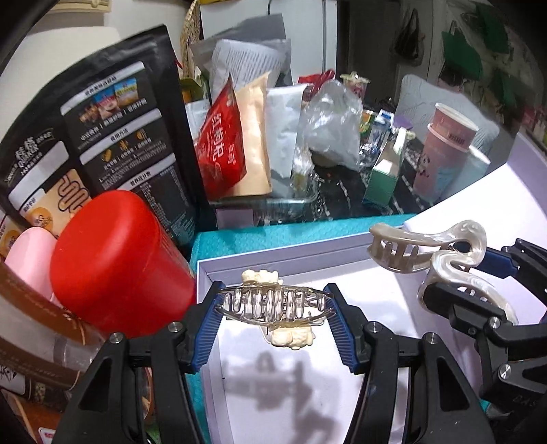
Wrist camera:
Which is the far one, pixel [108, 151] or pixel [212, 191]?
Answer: pixel [212, 191]
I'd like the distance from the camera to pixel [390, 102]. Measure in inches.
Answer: 73.6
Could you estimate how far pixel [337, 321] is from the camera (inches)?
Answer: 3.5
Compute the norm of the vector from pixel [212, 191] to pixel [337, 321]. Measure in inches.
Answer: 8.3
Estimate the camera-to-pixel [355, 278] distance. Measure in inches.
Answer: 8.9
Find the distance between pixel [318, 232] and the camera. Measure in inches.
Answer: 10.5
